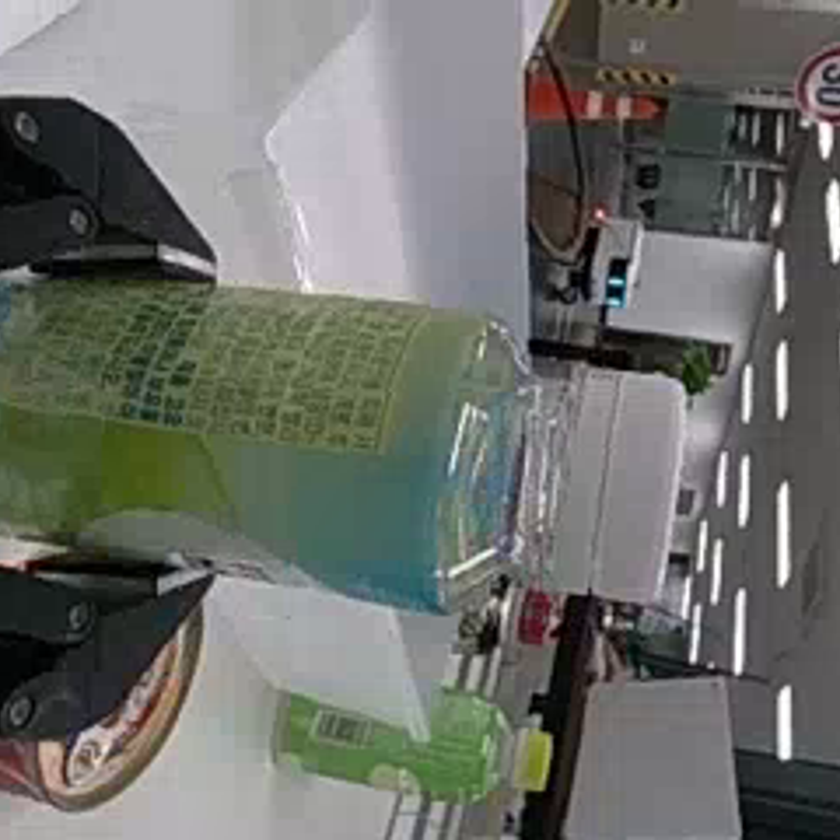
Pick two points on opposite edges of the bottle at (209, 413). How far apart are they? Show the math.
Real size ≈ 4.8 cm
Edges: (194, 566), (223, 287)
Size in pixels = √((223 - 194)² + (566 - 287)²) = 281 px
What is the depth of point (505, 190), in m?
0.439
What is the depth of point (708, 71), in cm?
718.0
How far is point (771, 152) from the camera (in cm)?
846.4
